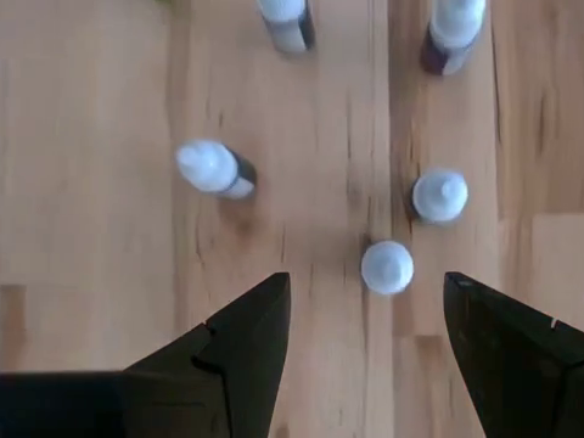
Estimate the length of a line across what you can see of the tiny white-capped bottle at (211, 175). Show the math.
Real size ≈ 1.7 cm
Edge pixels: (202, 190), (229, 150)
Size in the image = √((229 − 202)² + (190 − 150)²) = 48 px
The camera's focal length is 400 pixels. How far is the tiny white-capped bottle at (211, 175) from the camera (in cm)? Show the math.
Depth = focal length × real size / size in the image = 400 × 1.7 / 48 = 14.2 cm
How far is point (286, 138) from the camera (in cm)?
17.0
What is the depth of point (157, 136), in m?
0.17
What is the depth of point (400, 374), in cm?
16.2
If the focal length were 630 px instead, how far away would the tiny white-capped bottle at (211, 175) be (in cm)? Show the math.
Depth = focal length × real size / size in the image = 630 × 1.7 / 48 = 22.3 cm
